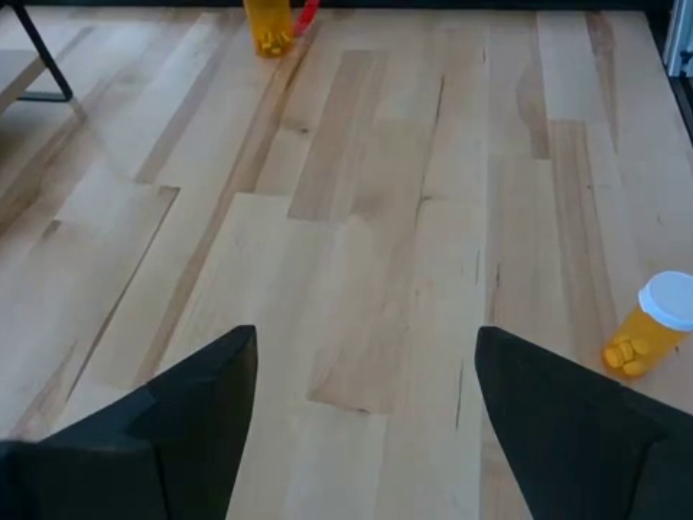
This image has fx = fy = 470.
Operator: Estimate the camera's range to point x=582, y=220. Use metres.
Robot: 0.309
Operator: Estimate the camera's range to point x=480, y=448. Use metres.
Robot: 0.227
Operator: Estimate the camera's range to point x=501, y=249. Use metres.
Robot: 0.298
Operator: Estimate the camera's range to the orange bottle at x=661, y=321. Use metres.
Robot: 0.201
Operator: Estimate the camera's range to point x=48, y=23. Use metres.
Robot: 0.525
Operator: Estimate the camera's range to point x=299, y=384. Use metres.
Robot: 0.251
